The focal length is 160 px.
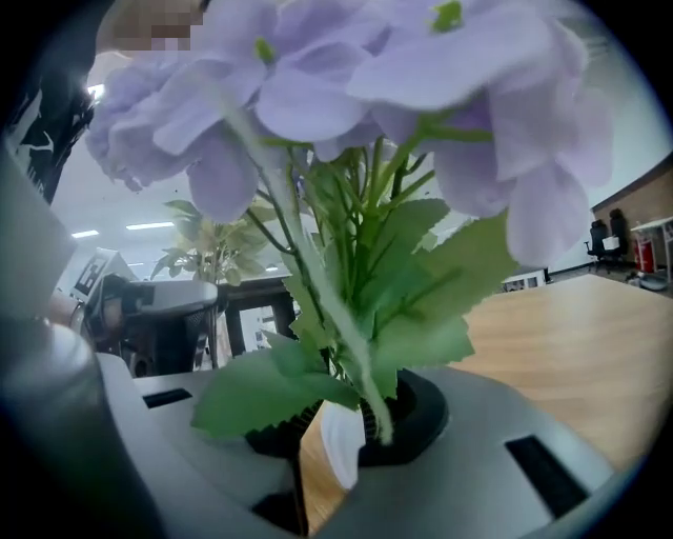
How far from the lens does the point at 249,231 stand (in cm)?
18.5

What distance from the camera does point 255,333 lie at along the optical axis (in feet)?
1.328

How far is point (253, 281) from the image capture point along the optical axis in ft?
1.393
